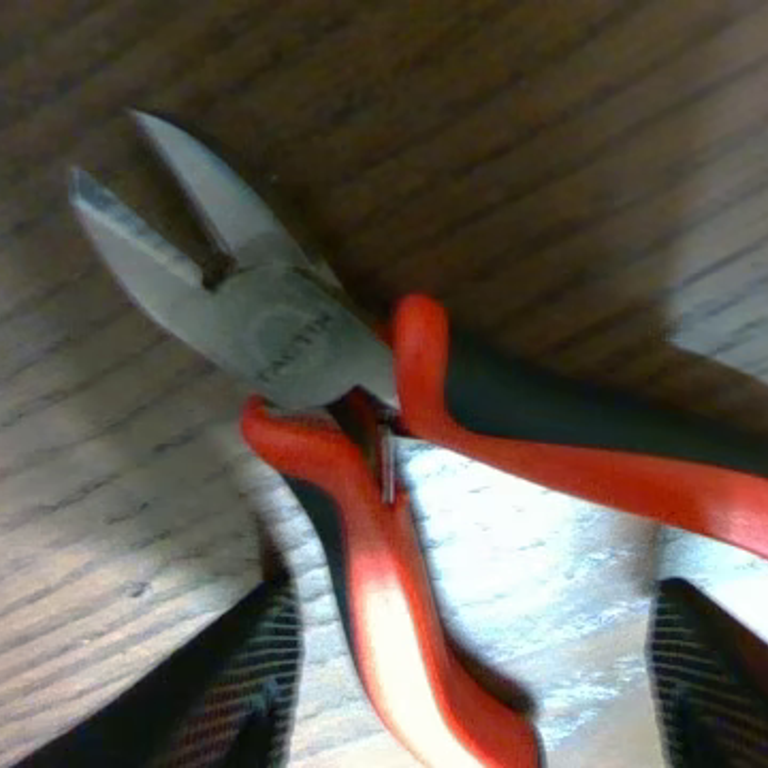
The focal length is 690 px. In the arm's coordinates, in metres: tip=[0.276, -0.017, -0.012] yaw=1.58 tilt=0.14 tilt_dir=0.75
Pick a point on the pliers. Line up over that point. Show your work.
Pliers: at (353, 380)
Spot straight below the gripper: (467, 606)
Error right in the picture ≈ -0.013 m
Error up in the picture ≈ 0.045 m
Picture right, in the arm's axes = (cos(yaw), sin(yaw)) = (cos(1.58), sin(1.58)) = (-0.009, 1.000)
Picture up, in the arm's axes = (-sin(yaw), cos(yaw)) = (-1.000, -0.009)
Move = error right × picture right + error up × picture up = -0.013 × (-0.009, 1.000) + 0.045 × (-1.000, -0.009) = (-0.045, -0.013) m
Goal = tip + move = (0.276, -0.017) + (-0.045, -0.013) = (0.231, -0.030) m
Length of the move = √((-0.045)² + (-0.013)²) = 0.047 m
Lined up already (within 0.02 m)? 0.047 ≥ 0.02, so no
